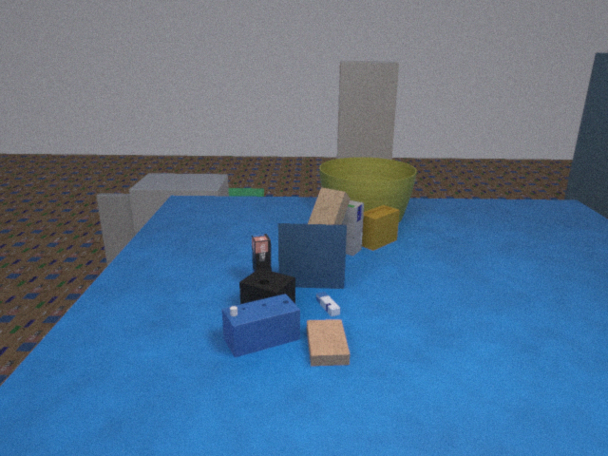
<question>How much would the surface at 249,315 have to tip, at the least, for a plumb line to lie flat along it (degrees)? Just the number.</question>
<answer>90</answer>
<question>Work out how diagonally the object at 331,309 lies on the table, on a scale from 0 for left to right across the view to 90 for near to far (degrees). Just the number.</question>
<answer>67</answer>
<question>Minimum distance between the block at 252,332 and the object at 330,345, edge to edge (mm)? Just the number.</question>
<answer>10</answer>
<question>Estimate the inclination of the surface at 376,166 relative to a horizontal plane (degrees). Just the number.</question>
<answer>83</answer>
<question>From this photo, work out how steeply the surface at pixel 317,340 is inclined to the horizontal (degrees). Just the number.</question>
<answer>0</answer>
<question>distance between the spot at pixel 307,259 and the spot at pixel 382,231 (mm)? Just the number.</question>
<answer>224</answer>
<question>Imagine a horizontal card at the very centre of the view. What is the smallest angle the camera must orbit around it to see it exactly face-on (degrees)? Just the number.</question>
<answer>68</answer>
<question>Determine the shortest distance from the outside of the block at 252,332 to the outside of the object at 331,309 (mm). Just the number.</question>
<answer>66</answer>
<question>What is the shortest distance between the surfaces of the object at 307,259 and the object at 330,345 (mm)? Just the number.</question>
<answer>119</answer>
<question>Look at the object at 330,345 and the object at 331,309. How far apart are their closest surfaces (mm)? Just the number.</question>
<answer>34</answer>
